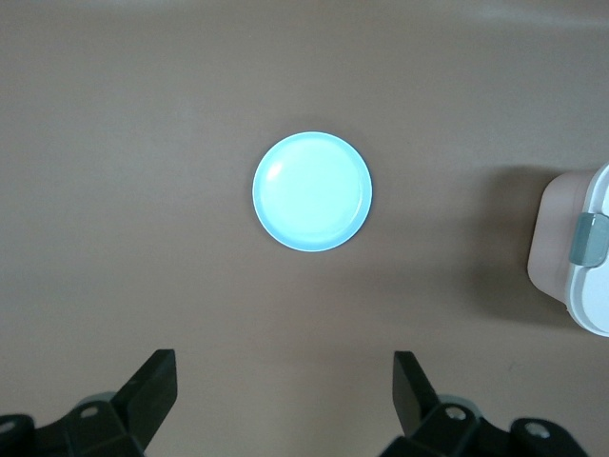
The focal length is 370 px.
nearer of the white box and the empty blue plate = the white box
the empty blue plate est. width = 18.8 cm
